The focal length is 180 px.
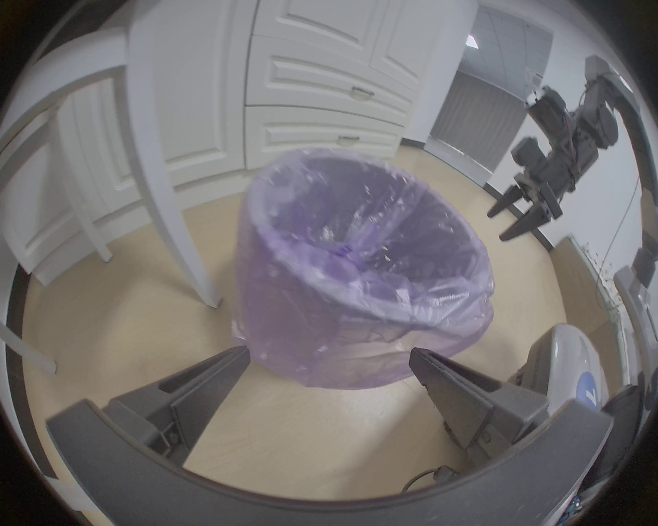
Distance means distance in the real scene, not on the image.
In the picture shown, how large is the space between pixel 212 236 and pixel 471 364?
692mm

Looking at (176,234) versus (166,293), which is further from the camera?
(166,293)

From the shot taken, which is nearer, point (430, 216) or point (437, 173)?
point (430, 216)

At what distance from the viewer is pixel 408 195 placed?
219 mm

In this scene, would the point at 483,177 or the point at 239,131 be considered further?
the point at 483,177

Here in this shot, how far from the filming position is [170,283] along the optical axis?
0.289m

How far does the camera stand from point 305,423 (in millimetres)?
206

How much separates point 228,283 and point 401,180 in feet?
1.150

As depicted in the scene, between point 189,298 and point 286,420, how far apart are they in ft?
0.893

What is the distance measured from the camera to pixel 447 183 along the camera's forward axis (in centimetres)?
117.3

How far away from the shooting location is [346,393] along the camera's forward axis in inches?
9.67

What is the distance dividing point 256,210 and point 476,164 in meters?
2.818

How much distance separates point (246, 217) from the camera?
0.106m

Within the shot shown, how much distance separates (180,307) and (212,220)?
259mm

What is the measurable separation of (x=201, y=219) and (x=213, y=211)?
0.045 metres

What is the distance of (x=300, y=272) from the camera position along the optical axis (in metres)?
0.084

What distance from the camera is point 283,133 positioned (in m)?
0.450

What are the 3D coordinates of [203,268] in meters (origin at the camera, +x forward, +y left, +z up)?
(0.217, 0.175, -0.006)

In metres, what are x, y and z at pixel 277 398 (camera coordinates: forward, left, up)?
(0.221, 0.077, -0.202)

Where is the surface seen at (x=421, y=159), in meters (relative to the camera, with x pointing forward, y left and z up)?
(1.504, -0.933, 1.050)

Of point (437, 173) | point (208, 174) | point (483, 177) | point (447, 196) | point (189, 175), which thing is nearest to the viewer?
point (189, 175)

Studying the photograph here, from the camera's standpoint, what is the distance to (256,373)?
0.239m

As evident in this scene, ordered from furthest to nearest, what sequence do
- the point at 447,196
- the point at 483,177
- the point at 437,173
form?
the point at 483,177 → the point at 437,173 → the point at 447,196
